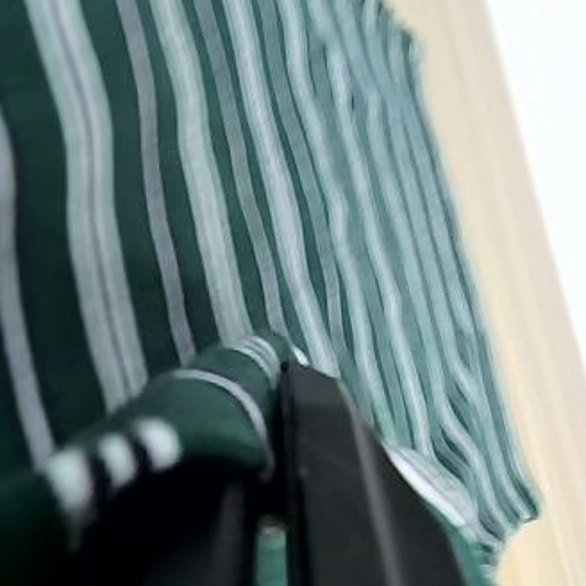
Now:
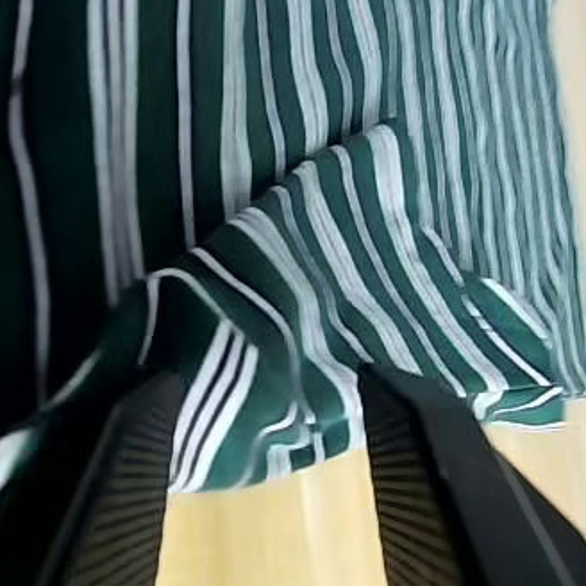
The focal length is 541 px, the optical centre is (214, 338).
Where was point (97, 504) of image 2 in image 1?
on the gripper
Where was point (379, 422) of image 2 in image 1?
on the gripper
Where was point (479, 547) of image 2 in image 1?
on the gripper
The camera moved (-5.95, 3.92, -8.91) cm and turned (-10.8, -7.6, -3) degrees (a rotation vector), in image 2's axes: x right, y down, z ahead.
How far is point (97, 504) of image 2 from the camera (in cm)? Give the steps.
In image 1: it moves with the camera, so can't triangulate
Depth by eye ≈ 6.1 cm
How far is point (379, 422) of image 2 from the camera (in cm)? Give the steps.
In image 1: it moves with the camera, so can't triangulate
Depth by eye ≈ 8.6 cm
